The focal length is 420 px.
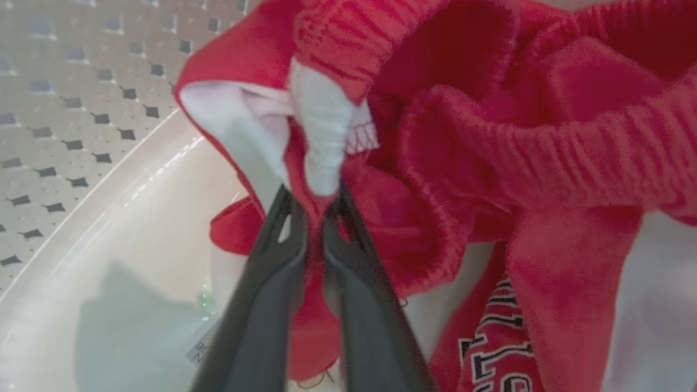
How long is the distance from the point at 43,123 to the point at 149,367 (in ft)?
0.382

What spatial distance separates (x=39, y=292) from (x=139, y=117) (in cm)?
8.1

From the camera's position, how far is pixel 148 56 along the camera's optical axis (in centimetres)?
10.6

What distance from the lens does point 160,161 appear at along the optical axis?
15.7 centimetres

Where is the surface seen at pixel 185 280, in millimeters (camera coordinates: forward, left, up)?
(170, 69, -36)

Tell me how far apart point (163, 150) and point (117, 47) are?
0.211 feet

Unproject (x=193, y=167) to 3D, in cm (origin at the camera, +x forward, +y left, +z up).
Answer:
(16.6, 6.4, 1.2)

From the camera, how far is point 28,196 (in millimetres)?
110

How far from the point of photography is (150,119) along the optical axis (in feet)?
0.433

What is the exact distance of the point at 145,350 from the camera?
0.549 feet

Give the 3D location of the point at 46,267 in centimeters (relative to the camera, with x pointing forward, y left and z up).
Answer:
(14.3, 11.2, -2.7)

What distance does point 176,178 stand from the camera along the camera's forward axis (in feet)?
0.540

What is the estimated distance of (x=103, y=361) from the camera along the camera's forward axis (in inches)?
6.40

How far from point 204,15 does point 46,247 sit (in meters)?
0.100

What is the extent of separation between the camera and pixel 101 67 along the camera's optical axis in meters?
0.095

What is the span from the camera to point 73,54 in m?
0.085

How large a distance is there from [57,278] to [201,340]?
0.204 feet

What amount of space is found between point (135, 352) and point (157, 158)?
0.082 meters
